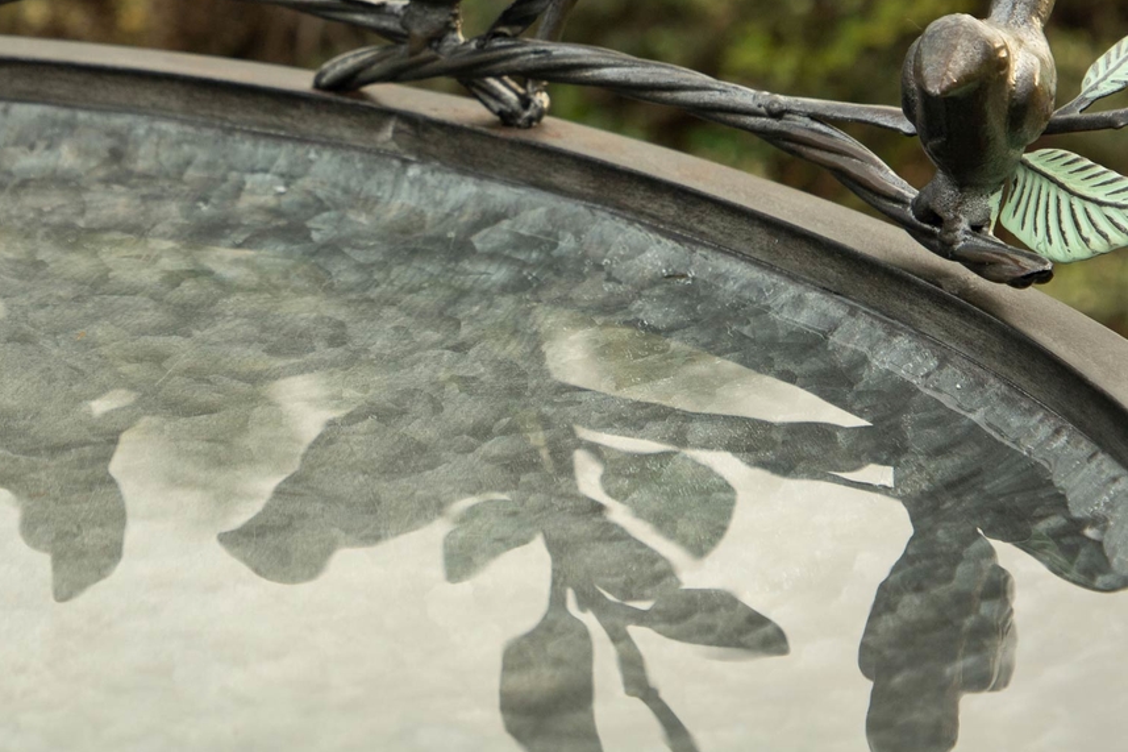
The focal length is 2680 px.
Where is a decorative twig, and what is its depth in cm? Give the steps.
Pixel: (723, 112)
Endpoints: (340, 58), (1045, 261)
Apparent size = √((1045 - 340)² + (261 - 58)²) = 734 px
Actual size ≈ 15.1 cm
Depth = focal length × actual size / apparent size = 2680 × 15.1 / 734 = 55.1 cm
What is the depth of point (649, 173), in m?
0.577
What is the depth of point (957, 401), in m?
0.507
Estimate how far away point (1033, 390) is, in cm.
50.2
